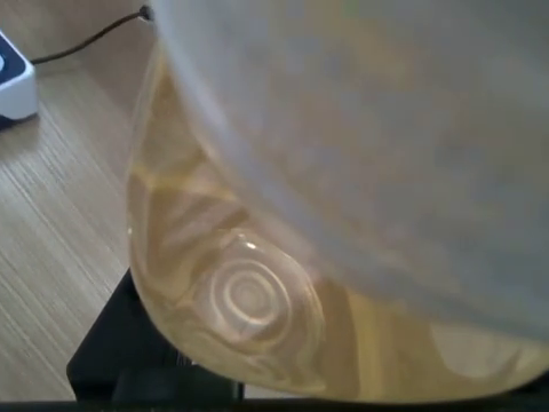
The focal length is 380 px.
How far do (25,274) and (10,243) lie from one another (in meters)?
0.030

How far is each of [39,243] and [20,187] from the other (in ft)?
0.182

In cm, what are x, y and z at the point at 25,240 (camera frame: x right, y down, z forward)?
(-21.7, 3.0, 31.3)

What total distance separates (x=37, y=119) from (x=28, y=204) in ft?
0.294

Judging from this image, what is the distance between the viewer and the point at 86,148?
1.214ft

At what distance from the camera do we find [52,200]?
33.6 cm

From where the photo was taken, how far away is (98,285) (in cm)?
33.2

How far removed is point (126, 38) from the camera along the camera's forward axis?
44.5cm

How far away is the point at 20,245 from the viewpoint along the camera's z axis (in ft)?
1.016

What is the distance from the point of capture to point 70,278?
0.321 m

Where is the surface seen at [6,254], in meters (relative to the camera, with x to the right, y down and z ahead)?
(-0.226, 0.041, 0.302)

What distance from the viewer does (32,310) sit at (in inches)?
11.75

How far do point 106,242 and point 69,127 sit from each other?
0.413 feet

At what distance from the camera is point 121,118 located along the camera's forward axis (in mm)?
403

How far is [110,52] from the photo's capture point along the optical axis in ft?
1.394

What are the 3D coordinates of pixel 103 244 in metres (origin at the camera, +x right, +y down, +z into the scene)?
(-0.163, 0.036, 0.346)

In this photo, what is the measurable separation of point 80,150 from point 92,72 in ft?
0.329

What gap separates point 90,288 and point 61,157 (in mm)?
132
